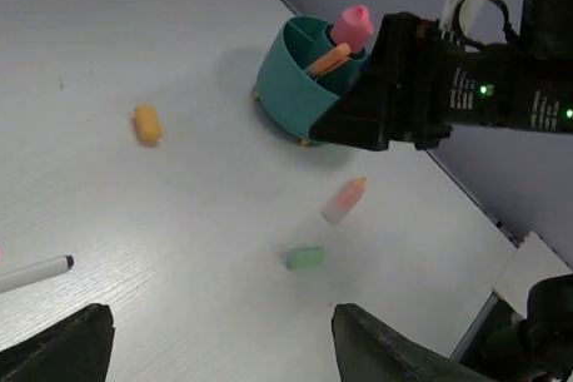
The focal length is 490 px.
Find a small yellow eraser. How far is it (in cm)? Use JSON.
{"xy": [145, 119], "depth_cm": 52.9}
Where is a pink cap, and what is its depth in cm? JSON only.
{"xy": [354, 29], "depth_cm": 55.1}
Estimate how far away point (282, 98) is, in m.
0.60
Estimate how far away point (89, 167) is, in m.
0.49
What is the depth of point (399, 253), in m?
0.62
